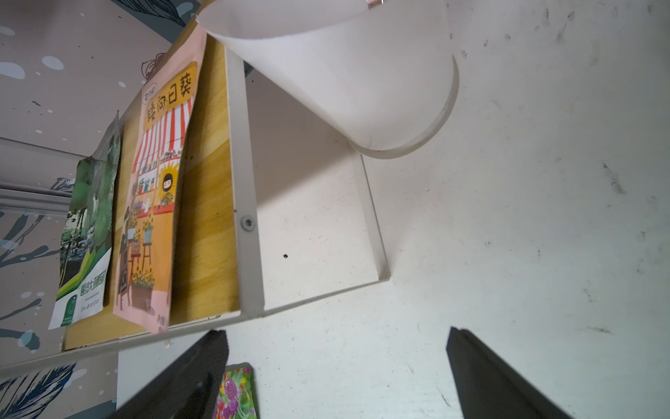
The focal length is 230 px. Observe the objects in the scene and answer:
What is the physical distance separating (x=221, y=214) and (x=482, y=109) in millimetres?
224

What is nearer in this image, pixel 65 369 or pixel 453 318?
pixel 453 318

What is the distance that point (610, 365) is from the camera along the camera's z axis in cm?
14.7

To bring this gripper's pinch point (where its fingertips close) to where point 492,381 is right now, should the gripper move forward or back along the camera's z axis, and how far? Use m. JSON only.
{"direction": "back", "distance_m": 0.027}

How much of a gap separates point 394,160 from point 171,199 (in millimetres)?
196

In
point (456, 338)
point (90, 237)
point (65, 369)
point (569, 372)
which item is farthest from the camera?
point (65, 369)

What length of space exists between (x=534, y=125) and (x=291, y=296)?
29.0cm

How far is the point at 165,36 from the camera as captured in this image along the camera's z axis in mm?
394

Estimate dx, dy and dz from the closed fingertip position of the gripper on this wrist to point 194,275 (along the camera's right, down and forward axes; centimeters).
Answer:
(-7.4, -1.8, 2.5)

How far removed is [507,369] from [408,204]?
16.9cm

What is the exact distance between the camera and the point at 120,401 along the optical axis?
0.514 m

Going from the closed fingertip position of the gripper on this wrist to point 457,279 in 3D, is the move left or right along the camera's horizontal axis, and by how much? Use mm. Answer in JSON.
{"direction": "right", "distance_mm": 102}

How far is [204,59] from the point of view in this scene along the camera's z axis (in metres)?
0.145

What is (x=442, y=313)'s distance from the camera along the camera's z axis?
20.1 centimetres

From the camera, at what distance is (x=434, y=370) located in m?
0.199

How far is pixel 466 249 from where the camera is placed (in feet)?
0.652

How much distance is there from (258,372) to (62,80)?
55.9cm

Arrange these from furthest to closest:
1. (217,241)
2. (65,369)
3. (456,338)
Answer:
(65,369) → (217,241) → (456,338)

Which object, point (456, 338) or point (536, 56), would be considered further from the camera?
point (536, 56)

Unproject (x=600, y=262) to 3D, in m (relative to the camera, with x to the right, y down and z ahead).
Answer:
(0.176, 0.035, 0.155)

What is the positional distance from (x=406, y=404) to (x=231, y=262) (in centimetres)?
20.3

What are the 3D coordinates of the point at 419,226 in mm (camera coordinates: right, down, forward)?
(79, 17, 222)

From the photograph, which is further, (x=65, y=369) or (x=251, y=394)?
(x=65, y=369)

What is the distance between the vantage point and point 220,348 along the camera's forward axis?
9.3cm

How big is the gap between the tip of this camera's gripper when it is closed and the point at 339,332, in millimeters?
173

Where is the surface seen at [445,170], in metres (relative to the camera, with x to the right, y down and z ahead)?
(0.101, -0.032, 0.217)

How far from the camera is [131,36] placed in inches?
15.04
